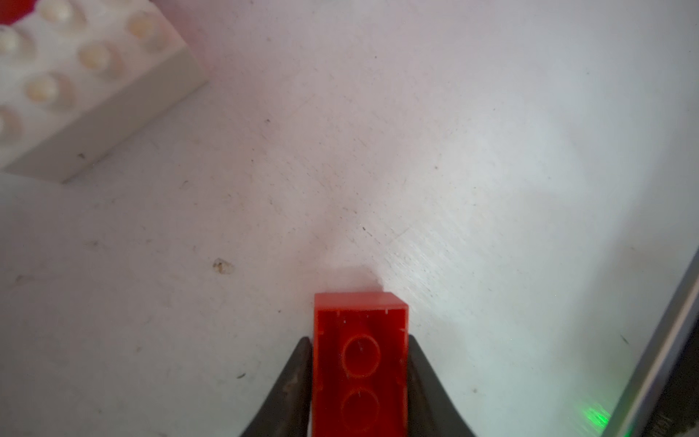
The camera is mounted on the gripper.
1. delta depth the surface at column 593, row 250 vs the surface at column 94, row 24? Tell me briefly.
5.0 cm.
2. delta depth the surface at column 233, row 92 vs the surface at column 354, row 422? Tell me briefly.
2.4 cm.
3. I'm checking: the surface at column 429, row 86 further than 5 cm from the camera? Return a boolean.
true
4. How far is the surface at column 236, row 66 from me, looking through this camera? Tell me briefly.
Roughly 10.0 cm.
5. how far away is the surface at column 346, row 246 from the camera in this shot
Answer in a sentence.
It's roughly 10.3 cm from the lens.
